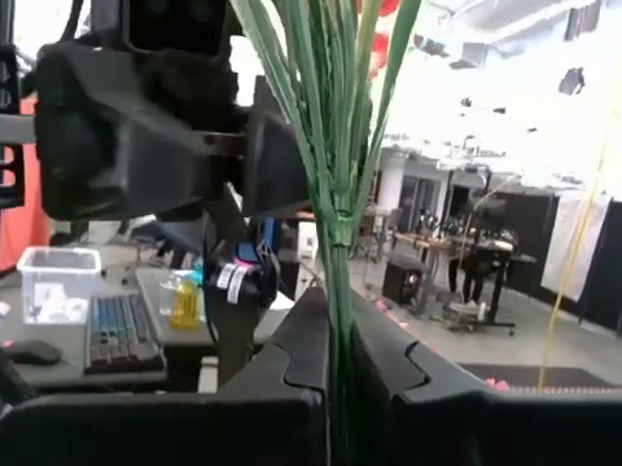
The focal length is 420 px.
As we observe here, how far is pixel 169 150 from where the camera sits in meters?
0.148

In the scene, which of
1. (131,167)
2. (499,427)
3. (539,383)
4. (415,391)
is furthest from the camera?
(539,383)

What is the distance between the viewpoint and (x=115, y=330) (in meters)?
1.003

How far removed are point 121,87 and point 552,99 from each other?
5543 mm

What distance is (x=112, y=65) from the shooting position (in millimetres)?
146

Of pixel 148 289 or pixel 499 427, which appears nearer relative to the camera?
pixel 499 427

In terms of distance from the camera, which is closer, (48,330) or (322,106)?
(322,106)

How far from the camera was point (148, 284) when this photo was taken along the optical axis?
126.6cm

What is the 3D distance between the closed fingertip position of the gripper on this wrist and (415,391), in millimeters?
53

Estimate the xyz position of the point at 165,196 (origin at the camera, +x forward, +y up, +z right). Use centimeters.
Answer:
(15.1, 1.4, -5.4)

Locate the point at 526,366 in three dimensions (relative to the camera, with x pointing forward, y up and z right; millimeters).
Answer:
(4166, -1317, 2110)

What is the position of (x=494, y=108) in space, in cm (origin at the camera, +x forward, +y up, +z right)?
(500.5, 147.0, 214.7)

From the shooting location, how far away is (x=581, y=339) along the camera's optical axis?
5365 millimetres

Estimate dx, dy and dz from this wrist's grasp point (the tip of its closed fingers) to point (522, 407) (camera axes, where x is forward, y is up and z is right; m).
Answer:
(-0.074, 0.005, 0.012)

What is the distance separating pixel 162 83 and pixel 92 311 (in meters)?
1.126

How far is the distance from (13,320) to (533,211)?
5.690 meters

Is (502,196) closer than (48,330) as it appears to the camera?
No

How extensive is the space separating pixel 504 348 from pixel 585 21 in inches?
131.28

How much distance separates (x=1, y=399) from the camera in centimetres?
53.0

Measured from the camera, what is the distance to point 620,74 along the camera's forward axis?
422.5cm

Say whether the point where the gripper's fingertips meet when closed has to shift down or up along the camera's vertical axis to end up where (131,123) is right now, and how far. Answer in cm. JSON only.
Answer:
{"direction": "up", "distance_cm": 5.7}

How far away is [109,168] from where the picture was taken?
14.6 cm

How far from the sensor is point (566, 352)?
4.796 m

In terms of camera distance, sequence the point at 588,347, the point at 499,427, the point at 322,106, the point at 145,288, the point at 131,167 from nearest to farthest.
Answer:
the point at 499,427 → the point at 322,106 → the point at 131,167 → the point at 145,288 → the point at 588,347

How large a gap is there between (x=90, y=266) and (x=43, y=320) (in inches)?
6.86

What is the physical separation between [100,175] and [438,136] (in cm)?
559.2

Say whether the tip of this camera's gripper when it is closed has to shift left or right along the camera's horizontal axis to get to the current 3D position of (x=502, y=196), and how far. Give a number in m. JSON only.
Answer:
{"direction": "right", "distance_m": 2.436}
